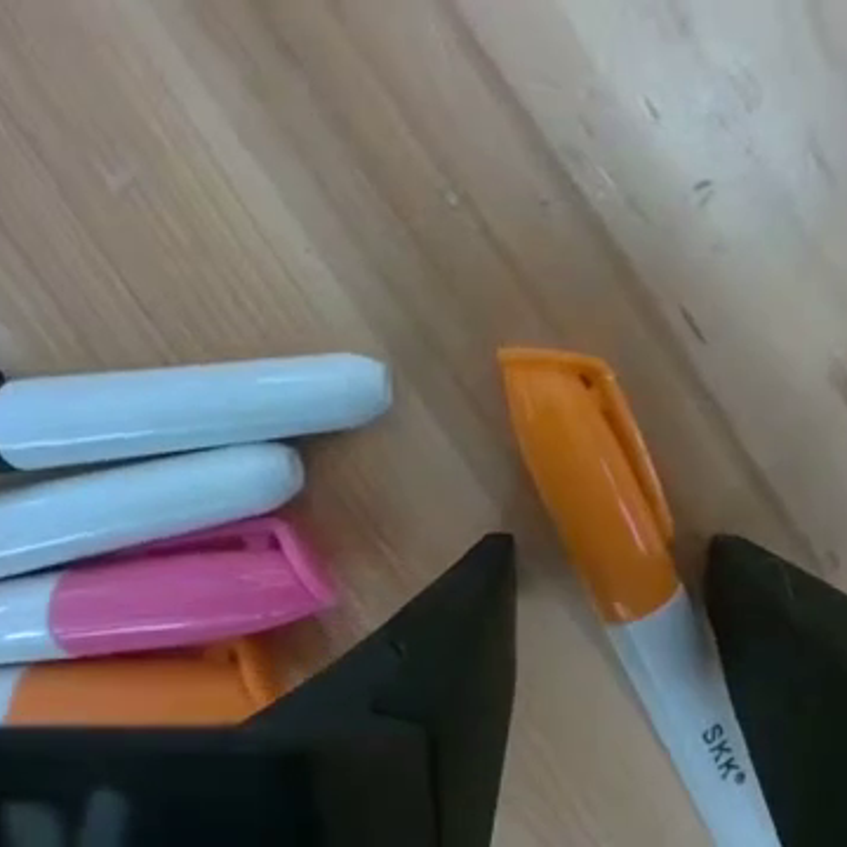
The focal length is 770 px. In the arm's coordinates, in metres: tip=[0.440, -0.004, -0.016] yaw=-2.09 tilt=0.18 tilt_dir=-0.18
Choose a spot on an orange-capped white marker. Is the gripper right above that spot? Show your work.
Orange-capped white marker: pixel (589, 459)
Where the gripper would land: (614, 556)
Gap right in the picture ≈ -0.004 m
Gap up in the picture ≈ 0.017 m
Picture right, in the arm's axes = (cos(yaw), sin(yaw)) = (cos(-2.09), sin(-2.09)) = (-0.496, -0.868)
Picture up, in the arm's axes = (-sin(yaw), cos(yaw)) = (0.868, -0.496)
Move = gap right · picture right + gap up · picture up = -0.004 · (-0.496, -0.868) + 0.017 · (0.868, -0.496) = (0.017, -0.005) m
Goal = tip + move = (0.440, -0.004) + (0.017, -0.005) = (0.457, -0.009) m
Length of the move = √(0.017² + (-0.005)²) = 0.018 m
Lined up (within 0.02 m)? 0.018 < 0.02, so yes
